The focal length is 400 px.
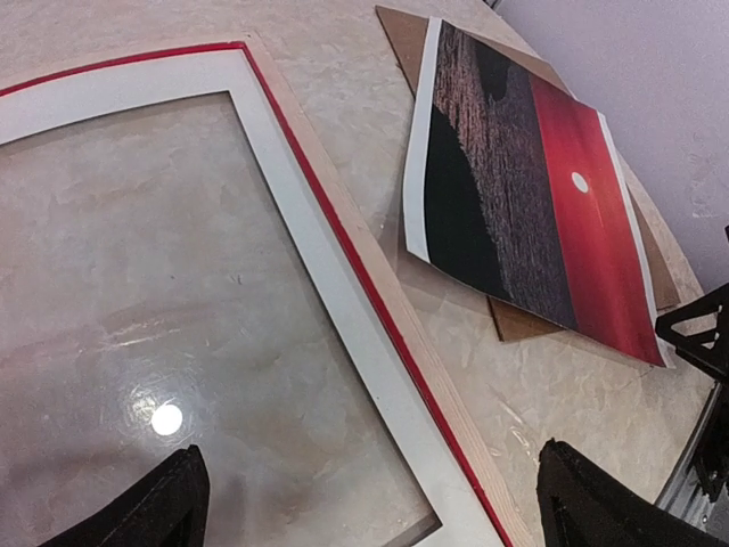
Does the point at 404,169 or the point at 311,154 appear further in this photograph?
the point at 404,169

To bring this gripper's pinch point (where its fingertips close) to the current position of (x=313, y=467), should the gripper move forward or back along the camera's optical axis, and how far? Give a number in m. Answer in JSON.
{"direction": "forward", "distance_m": 0.086}

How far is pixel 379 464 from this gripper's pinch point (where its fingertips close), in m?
0.11

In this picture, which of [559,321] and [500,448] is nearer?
[500,448]

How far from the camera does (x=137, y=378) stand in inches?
6.64

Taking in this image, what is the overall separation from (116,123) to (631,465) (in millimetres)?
461

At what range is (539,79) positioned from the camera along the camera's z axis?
473 millimetres

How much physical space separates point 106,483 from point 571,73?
0.77 metres

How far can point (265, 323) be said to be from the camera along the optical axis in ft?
0.67

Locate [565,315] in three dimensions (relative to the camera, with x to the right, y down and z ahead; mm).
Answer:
(153, 31, 283)

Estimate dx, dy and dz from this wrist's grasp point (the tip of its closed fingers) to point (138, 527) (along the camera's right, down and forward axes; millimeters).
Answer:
(-47, 0, -34)

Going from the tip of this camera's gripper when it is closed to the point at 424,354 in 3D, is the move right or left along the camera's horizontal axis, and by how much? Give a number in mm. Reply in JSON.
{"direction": "right", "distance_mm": 30}

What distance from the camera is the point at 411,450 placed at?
0.20 meters

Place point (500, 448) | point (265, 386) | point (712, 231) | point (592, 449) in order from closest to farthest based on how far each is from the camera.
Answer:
1. point (265, 386)
2. point (500, 448)
3. point (592, 449)
4. point (712, 231)

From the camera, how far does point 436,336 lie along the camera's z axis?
0.786 ft

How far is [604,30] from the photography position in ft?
1.59

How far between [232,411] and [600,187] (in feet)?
1.42

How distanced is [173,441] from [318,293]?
11.1 centimetres

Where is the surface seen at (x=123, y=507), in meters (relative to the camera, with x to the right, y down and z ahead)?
(-0.048, 0.047, 0.061)

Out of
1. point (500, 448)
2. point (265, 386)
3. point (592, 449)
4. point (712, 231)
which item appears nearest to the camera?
point (265, 386)

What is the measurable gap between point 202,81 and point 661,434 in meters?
0.48

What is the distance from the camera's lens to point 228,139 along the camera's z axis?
9.77 inches

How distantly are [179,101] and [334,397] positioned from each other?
0.734ft

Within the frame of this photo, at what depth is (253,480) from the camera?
168mm

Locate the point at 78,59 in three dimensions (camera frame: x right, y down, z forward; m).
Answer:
(-0.217, -0.161, 0.218)

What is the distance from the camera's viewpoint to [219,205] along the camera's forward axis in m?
0.23

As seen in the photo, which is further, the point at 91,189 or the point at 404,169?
the point at 404,169
